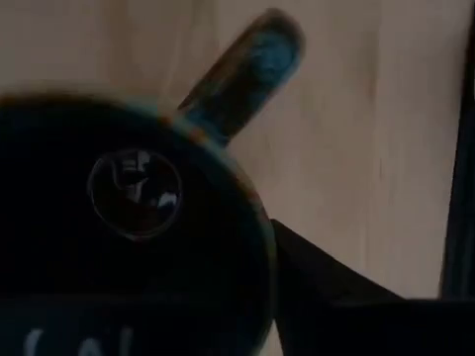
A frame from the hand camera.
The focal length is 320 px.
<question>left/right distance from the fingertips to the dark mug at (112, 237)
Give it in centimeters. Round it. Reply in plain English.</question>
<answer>Compared with the fingertips, the dark mug at (112, 237) sits off to the side by 6 cm to the left.</answer>
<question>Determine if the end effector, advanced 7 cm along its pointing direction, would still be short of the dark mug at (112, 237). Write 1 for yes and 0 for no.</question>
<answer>0</answer>
